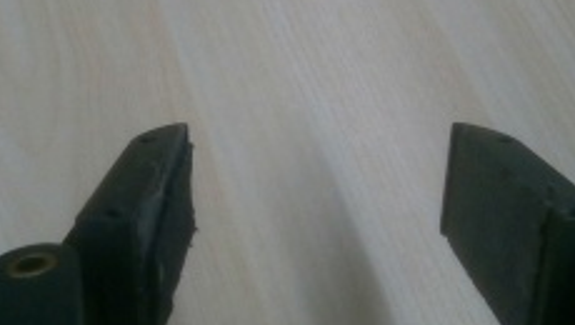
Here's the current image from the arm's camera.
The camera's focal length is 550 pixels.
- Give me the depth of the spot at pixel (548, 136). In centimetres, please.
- 16.1 centimetres.
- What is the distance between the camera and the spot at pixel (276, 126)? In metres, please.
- 0.160 metres.
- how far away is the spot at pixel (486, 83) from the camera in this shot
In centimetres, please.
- 16.6 centimetres.
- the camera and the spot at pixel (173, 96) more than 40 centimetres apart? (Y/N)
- N.
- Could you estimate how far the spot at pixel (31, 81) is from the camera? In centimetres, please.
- 16.3 centimetres.
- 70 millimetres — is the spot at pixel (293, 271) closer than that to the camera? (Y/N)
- N.
